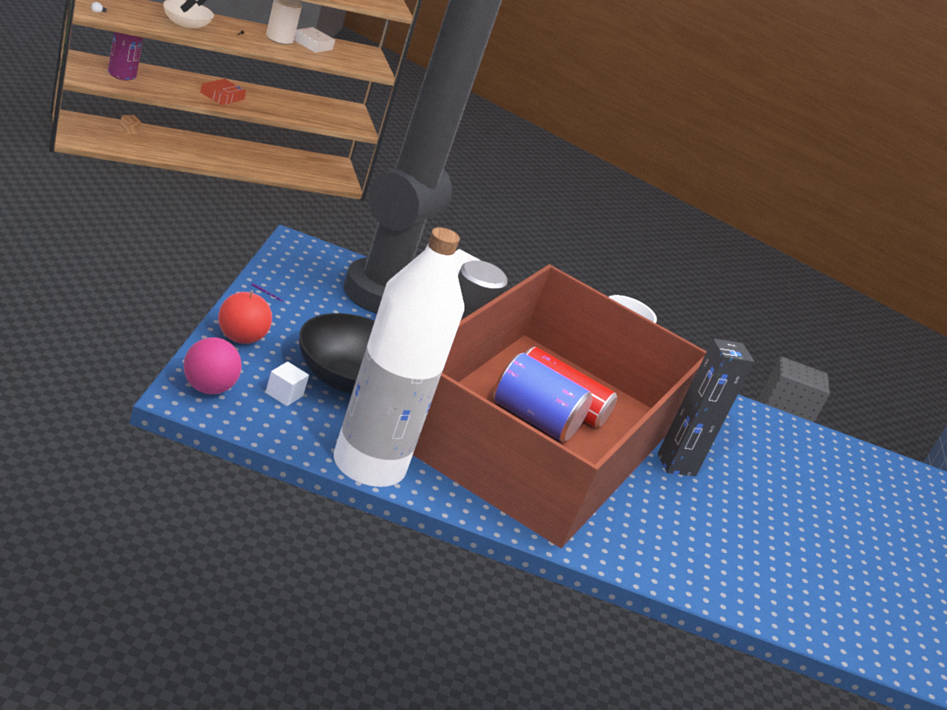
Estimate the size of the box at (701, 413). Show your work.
Physical size ≈ 19.6 cm
Edges: (672, 473), (737, 343)
Size in pixels = √((737 - 672)² + (473 - 343)²) = 145 px
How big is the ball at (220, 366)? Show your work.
Physical size ≈ 6.5 cm
Edges: (184, 366), (241, 366)
Size in pixels = 241 - 184 = 57 px
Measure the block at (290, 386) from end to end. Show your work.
Physical size ≈ 4.7 cm
Edges: (270, 373), (303, 394)
Size in pixels = √((303 - 270)² + (394 - 373)²) = 39 px
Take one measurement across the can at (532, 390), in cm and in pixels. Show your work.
Physical size ≈ 12.0 cm
Edges: (502, 372), (582, 420)
Size in pixels = √((582 - 502)² + (420 - 372)²) = 93 px
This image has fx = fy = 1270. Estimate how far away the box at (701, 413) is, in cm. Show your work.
Depth = focal length × physical size / size in pixels = 1270 × 19.6 / 145 = 171.7 cm
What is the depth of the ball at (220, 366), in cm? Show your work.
Depth = focal length × physical size / size in pixels = 1270 × 6.5 / 57 = 144.8 cm
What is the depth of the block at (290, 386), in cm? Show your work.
Depth = focal length × physical size / size in pixels = 1270 × 4.7 / 39 = 153.1 cm
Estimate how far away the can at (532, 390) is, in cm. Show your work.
Depth = focal length × physical size / size in pixels = 1270 × 12.0 / 93 = 163.9 cm
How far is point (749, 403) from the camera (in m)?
1.873
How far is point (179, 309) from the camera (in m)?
2.855
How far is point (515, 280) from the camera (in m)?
3.466
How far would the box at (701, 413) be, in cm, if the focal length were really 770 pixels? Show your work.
Depth = focal length × physical size / size in pixels = 770 × 19.6 / 145 = 104.1 cm
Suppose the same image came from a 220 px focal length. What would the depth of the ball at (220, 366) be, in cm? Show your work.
Depth = focal length × physical size / size in pixels = 220 × 6.5 / 57 = 25.1 cm
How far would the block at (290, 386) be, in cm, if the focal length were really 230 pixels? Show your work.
Depth = focal length × physical size / size in pixels = 230 × 4.7 / 39 = 27.7 cm
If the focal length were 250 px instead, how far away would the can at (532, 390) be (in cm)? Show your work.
Depth = focal length × physical size / size in pixels = 250 × 12.0 / 93 = 32.3 cm
